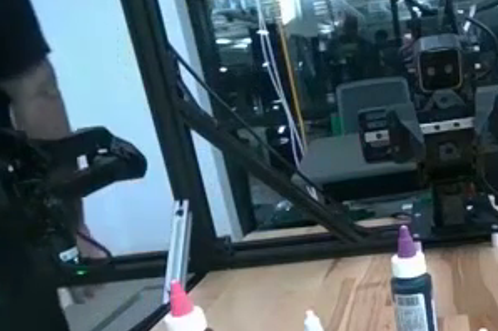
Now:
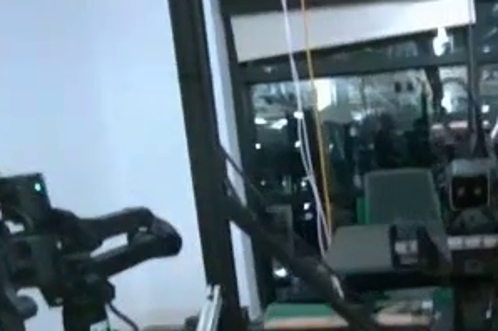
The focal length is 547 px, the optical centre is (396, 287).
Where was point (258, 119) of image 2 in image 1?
[220, 39]
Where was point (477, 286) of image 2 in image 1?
[455, 180]
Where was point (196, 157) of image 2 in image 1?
[144, 61]
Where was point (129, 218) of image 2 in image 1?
[86, 138]
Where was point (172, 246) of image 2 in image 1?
[137, 167]
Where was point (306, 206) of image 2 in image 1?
[281, 130]
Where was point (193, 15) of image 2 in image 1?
out of view
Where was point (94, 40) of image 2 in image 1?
out of view
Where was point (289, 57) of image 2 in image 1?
out of view
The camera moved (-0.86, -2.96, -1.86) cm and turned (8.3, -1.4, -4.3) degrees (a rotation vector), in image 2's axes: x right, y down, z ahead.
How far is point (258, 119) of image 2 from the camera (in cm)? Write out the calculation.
Same point in image 1: (220, 39)
Lens distortion: small
Without the rotation = (220, 39) rotated by (-8.3, 1.4, 4.3) degrees = (259, 120)
Parallax in x = 259 - 258 = 1 px, too small to triangulate
Estimated depth ≈ 367.7 cm
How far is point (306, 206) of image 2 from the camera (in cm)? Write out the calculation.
Same point in image 1: (281, 130)
Lens distortion: small
Without the rotation = (281, 130) rotated by (-8.3, 1.4, 4.3) degrees = (307, 206)
Parallax in x = 307 - 306 = 1 px, too small to triangulate
Estimated depth ≈ 380.5 cm
